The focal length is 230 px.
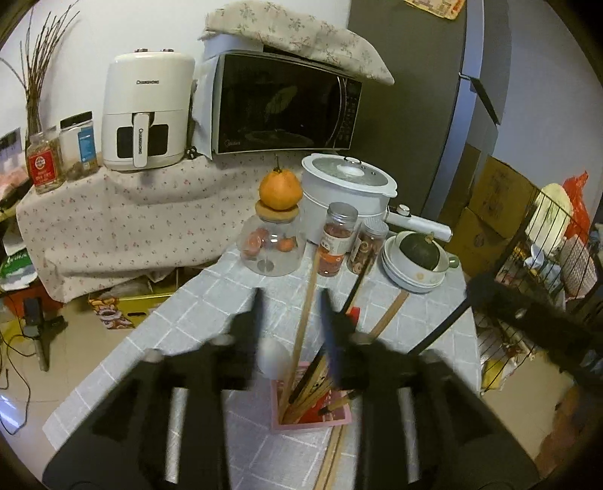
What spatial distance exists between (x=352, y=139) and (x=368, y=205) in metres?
0.566

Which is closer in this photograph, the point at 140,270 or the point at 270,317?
the point at 270,317

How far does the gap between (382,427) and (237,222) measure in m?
0.641

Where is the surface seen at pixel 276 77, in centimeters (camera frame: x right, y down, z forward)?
(-3.4, -37.5, 44.7)

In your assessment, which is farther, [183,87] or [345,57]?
[345,57]

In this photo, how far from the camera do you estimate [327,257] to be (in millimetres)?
449

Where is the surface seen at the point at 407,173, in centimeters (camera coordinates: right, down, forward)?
(41.7, -23.1, 73.9)

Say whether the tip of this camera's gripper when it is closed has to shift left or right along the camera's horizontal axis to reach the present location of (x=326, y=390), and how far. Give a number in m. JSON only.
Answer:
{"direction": "right", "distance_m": 0.038}

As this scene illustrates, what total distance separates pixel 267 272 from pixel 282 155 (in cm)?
35.0

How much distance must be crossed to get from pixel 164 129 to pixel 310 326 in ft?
1.687

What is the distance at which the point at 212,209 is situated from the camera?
0.603 metres

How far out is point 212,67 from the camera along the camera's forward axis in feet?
1.286

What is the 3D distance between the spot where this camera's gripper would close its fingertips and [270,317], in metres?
0.266

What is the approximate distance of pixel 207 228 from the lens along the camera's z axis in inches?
23.91

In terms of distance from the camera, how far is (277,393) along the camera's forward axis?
18.8cm

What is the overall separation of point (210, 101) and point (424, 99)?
2.205 ft

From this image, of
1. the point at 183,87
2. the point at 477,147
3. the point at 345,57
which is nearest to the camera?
the point at 183,87

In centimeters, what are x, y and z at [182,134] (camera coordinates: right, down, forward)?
(-27.1, -25.9, 49.1)

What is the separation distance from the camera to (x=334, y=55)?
0.461 meters

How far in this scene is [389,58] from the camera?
62.0 cm

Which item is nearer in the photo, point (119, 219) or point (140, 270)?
point (119, 219)

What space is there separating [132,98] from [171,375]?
534 mm

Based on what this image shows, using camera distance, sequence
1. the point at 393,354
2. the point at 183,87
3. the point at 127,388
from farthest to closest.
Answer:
1. the point at 183,87
2. the point at 393,354
3. the point at 127,388

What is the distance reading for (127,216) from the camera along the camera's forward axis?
46.2 centimetres

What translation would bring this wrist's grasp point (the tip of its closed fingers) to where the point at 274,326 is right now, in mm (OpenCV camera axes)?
(-27, 111, 230)

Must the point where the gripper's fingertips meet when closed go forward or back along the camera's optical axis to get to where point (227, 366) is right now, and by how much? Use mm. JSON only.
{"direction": "back", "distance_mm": 56}

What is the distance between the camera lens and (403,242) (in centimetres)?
46.8
